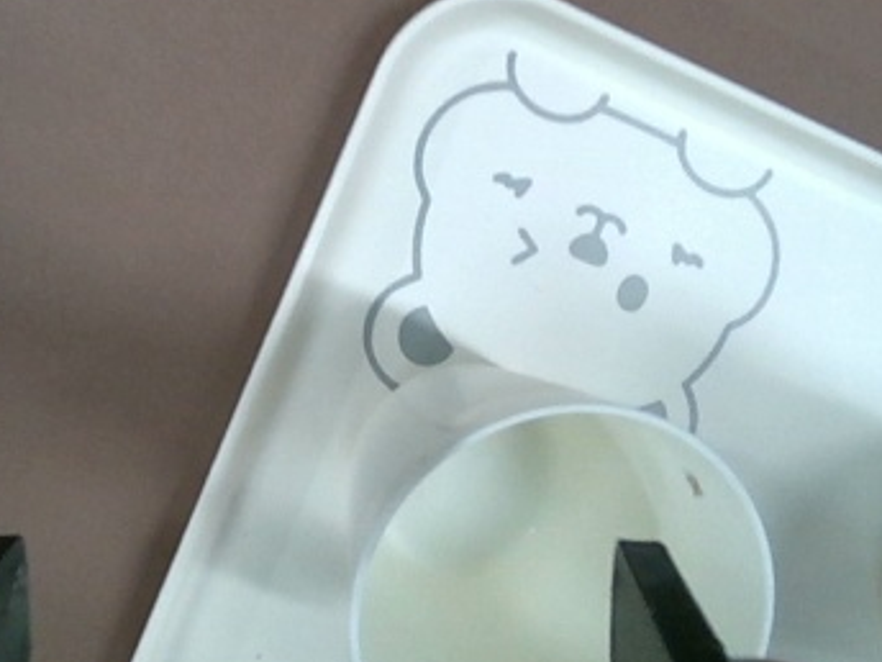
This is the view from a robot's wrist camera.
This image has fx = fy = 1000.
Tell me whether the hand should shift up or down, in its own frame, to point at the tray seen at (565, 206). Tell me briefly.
It's up in the gripper's frame.
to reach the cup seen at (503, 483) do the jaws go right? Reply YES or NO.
YES.
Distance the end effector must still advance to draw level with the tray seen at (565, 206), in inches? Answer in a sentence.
The forward distance from the fingertips along the gripper's axis to the tray seen at (565, 206) is 3.6 in.
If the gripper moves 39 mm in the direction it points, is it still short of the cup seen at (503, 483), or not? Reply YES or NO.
YES.
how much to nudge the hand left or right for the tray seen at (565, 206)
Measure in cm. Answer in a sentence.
For the fingers to line up with the tray seen at (565, 206), the hand should shift 5.6 cm to the right.
